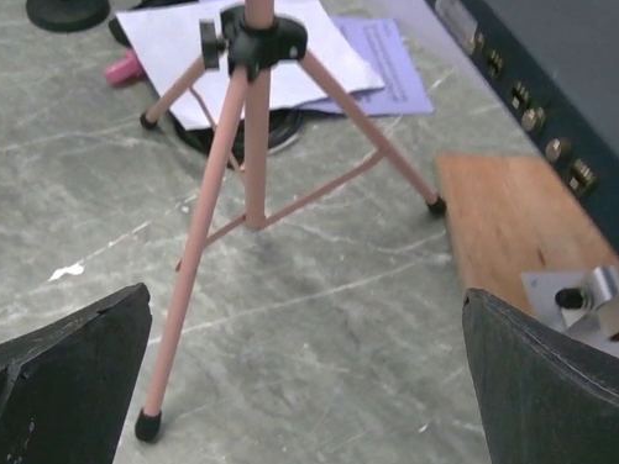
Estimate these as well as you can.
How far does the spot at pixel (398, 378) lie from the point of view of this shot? 49.9 cm, roughly.
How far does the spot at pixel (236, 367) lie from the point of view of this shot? 49.2 cm, roughly.
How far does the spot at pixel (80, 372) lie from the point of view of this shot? 10.9 cm, roughly.
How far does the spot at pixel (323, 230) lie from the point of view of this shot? 58.8 cm, roughly.
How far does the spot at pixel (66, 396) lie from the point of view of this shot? 10.3 cm, roughly.
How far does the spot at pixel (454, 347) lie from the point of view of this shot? 52.2 cm, roughly.
